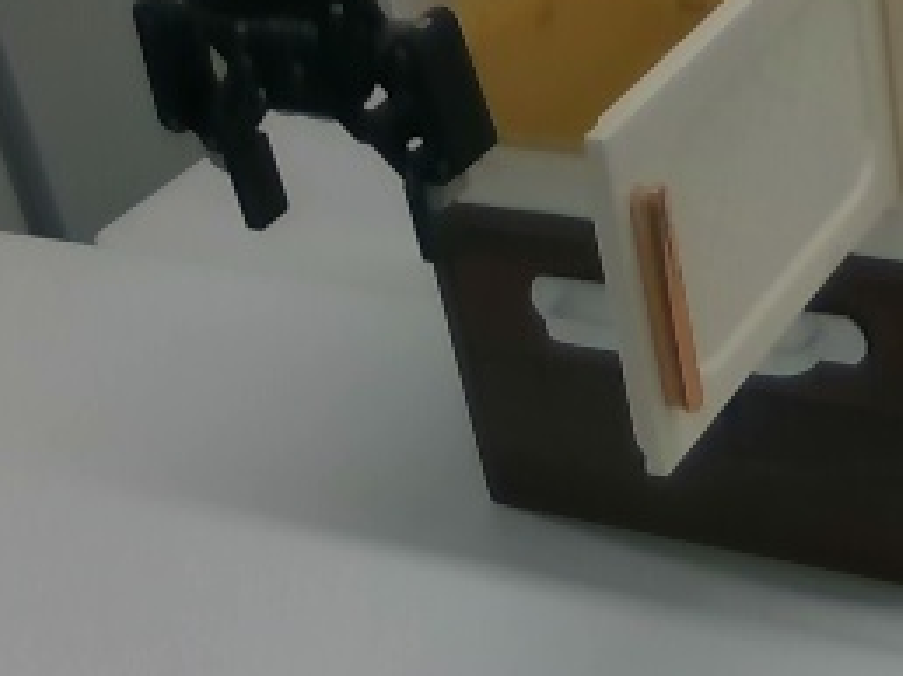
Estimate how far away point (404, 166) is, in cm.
83.0
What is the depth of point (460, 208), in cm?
85.2
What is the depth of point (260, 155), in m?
0.891
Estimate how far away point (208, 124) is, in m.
0.879
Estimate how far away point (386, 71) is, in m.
0.839
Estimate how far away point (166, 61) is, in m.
0.860
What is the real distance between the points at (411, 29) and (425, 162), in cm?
5.7
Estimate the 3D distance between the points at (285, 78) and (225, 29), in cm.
3.0
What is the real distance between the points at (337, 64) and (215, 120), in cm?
8.0
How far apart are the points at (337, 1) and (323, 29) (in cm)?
1.7
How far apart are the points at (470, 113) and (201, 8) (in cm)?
10.7
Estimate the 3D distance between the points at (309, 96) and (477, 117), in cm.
6.5
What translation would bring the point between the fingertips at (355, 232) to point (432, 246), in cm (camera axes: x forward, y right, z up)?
-3.4, 3.7, -0.9
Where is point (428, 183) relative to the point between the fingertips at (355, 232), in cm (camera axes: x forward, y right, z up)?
-4.9, 3.8, 1.4
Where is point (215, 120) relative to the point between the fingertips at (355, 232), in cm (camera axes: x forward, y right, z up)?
-1.9, -5.4, 4.4
